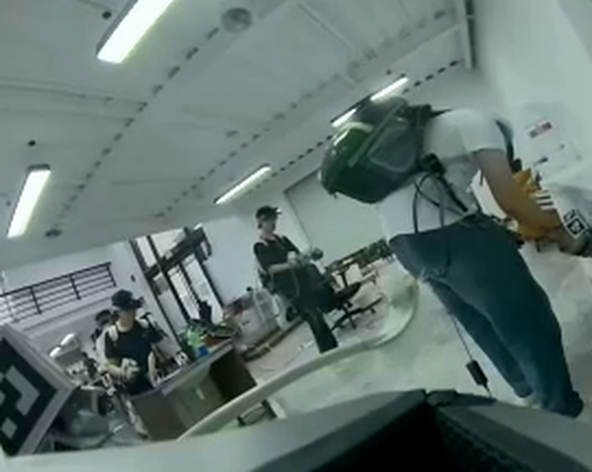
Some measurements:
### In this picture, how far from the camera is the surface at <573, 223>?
The camera is 33.1 in from the surface at <573, 223>.

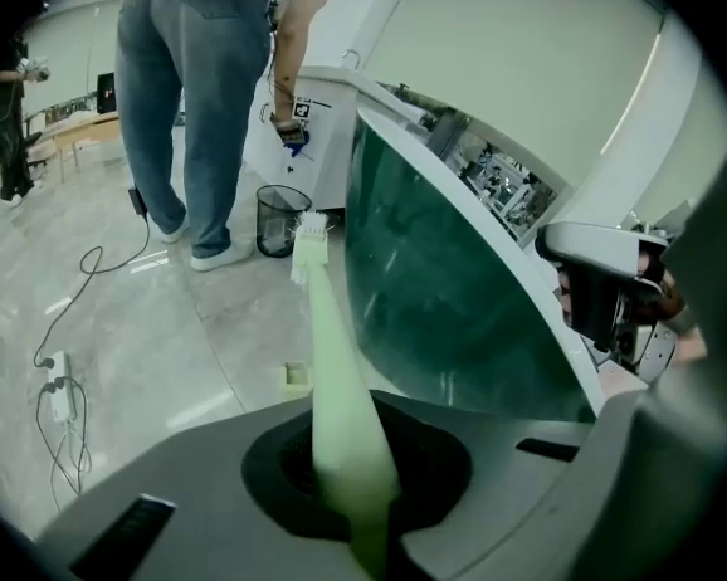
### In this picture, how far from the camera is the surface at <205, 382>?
The camera is 16.3 in from the surface at <205, 382>.

